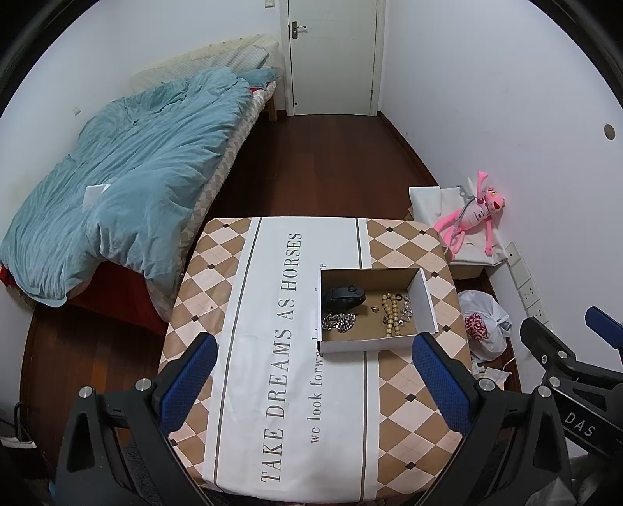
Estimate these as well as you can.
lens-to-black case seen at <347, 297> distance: 15 in.
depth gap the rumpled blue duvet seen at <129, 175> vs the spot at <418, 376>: 4 in.
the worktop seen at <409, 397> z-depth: 13 in.
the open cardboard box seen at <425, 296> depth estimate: 14 in.
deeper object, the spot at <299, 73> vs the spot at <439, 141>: The spot at <299, 73>.
